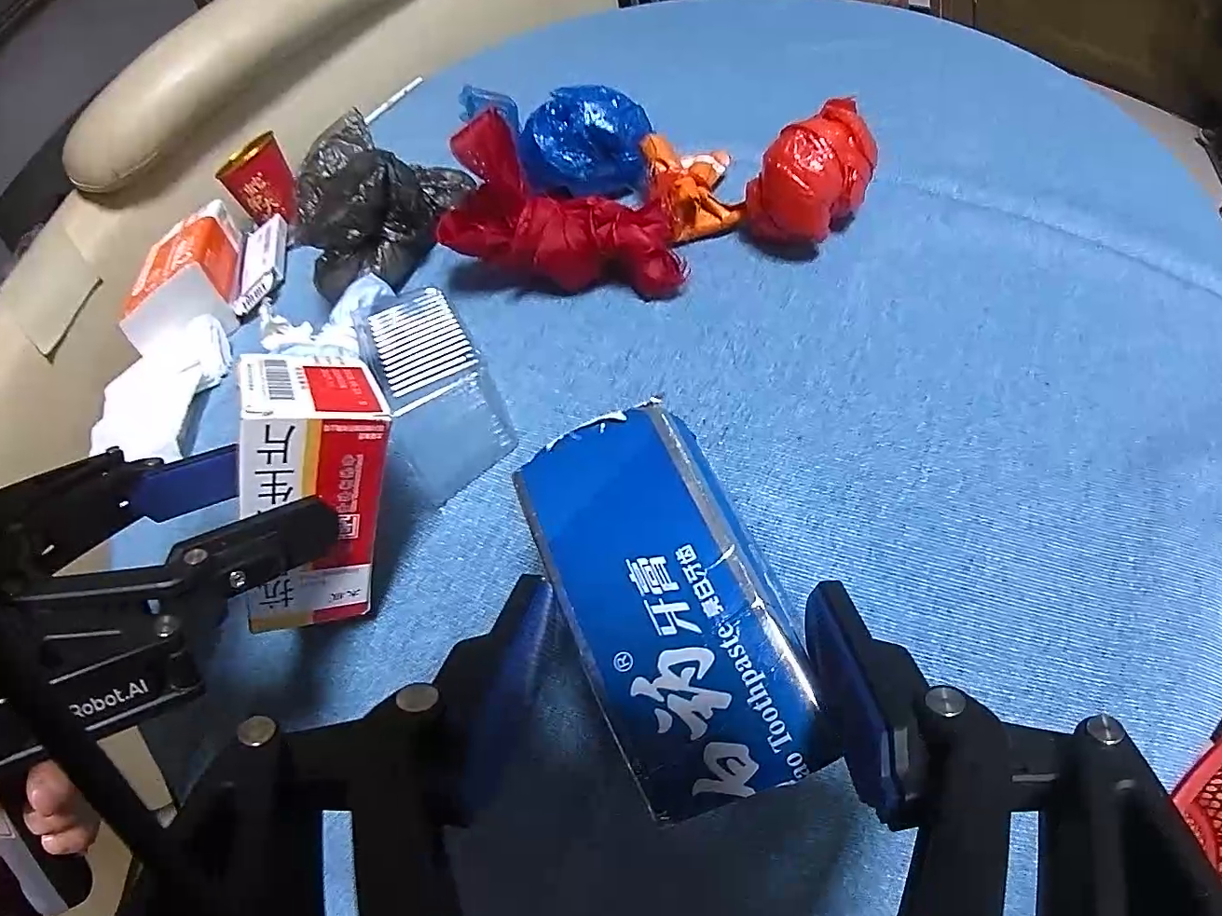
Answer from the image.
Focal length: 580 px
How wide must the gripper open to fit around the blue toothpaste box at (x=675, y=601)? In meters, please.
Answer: Close to 0.042 m.
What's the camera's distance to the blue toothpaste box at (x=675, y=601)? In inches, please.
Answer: 4.3 in, roughly.
